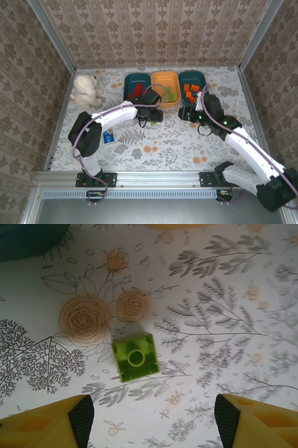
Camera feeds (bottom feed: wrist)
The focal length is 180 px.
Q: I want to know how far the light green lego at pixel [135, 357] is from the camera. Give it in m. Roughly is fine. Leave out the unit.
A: 0.14
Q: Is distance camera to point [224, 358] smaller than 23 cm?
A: yes
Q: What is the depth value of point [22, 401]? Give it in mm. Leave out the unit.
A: 147
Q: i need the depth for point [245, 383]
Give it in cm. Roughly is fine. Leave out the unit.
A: 19
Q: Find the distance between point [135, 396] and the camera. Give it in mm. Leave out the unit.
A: 167
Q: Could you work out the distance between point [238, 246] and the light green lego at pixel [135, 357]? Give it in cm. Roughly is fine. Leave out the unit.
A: 14
